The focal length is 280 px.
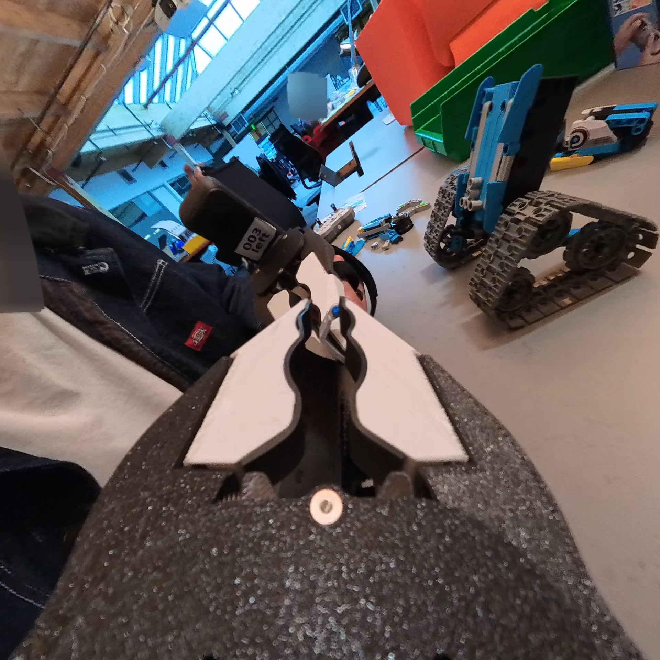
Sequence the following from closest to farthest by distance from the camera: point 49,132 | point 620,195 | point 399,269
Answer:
point 620,195
point 399,269
point 49,132

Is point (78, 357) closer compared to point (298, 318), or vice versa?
point (298, 318)

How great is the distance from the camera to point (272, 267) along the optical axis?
259mm

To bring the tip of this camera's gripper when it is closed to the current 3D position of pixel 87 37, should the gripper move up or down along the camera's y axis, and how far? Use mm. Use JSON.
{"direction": "up", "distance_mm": 3704}

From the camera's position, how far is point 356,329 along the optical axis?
0.109 m

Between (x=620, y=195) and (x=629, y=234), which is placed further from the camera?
(x=620, y=195)

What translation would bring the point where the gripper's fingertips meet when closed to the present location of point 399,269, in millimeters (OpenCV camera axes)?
(98, -69, 235)

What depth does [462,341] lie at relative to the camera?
0.248 m

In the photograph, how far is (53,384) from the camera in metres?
0.254

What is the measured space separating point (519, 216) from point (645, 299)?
0.327 ft

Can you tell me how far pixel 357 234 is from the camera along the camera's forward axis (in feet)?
1.714

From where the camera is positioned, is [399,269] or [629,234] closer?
[629,234]

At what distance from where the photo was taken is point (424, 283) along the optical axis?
0.334 m

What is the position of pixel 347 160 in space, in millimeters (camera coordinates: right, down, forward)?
(74, -737, 1206)

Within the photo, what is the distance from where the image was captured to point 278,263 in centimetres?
25.4

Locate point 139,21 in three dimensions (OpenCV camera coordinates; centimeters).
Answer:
(-250.7, -406.1, 364.9)

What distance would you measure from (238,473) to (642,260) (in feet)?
0.934

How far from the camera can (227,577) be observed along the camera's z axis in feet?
0.141

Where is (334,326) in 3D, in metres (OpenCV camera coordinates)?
(0.003, -0.003, 0.182)

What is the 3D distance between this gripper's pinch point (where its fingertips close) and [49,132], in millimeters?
6812

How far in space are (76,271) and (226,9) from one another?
6.780 metres

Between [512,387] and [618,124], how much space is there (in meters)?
0.293

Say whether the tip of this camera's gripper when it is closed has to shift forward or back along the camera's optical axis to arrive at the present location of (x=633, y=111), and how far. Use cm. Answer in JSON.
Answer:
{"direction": "forward", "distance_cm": 11.4}

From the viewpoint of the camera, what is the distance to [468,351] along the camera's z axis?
238 mm

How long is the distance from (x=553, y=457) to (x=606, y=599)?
0.060 metres

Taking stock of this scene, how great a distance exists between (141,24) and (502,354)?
5.893m

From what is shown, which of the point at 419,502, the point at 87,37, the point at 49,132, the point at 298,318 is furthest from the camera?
the point at 49,132
